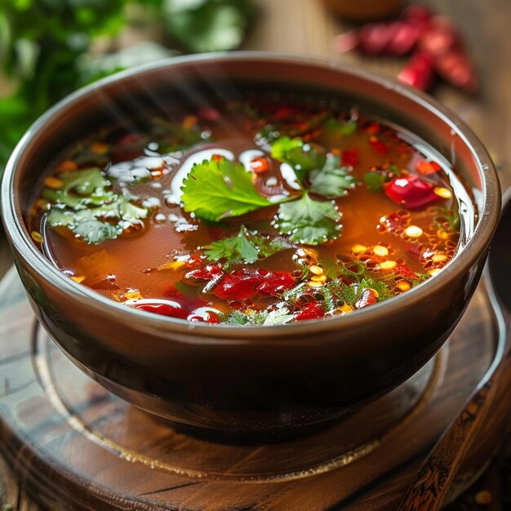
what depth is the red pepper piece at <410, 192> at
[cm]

About 37.1cm.

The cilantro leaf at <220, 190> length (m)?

About 0.028m.

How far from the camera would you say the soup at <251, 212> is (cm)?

About 36.7cm.

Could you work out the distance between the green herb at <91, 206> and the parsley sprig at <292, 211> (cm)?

About 6.3cm.

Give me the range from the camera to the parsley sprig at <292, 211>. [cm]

About 36.3cm.

